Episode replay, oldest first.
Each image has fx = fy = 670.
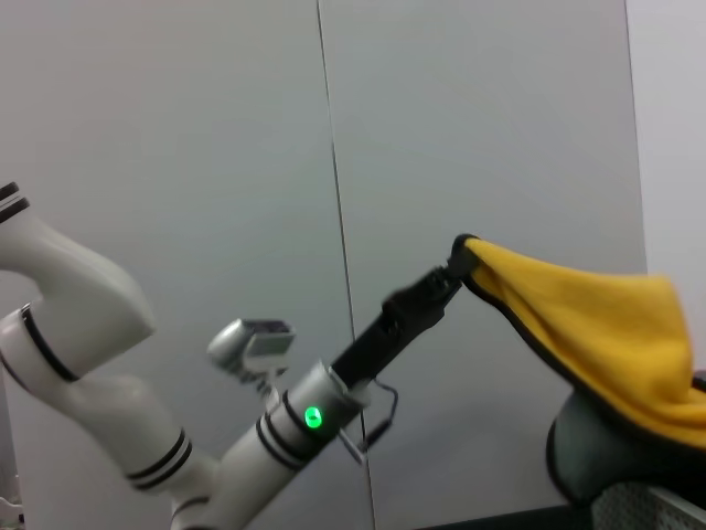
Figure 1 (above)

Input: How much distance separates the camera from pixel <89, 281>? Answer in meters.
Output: 0.480
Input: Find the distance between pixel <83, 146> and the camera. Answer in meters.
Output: 0.762
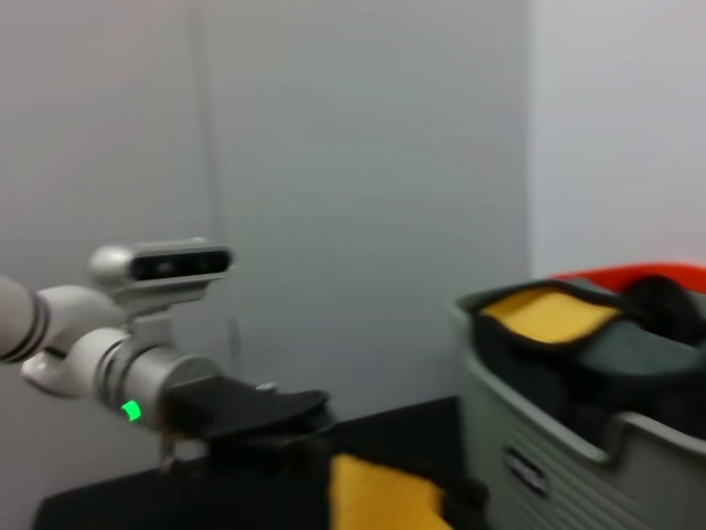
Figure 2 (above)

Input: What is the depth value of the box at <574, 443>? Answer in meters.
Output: 0.403
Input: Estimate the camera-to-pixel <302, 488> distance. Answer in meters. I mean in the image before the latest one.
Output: 0.810
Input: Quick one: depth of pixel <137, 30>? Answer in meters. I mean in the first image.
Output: 0.764
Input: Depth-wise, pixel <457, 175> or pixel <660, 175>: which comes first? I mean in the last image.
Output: pixel <660, 175>
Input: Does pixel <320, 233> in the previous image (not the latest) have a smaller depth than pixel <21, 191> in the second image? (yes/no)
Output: No
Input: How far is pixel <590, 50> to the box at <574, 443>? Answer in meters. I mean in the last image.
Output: 0.484
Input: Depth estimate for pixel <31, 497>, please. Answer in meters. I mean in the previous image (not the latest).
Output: 0.757
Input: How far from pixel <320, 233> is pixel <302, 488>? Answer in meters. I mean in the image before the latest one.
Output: 0.308
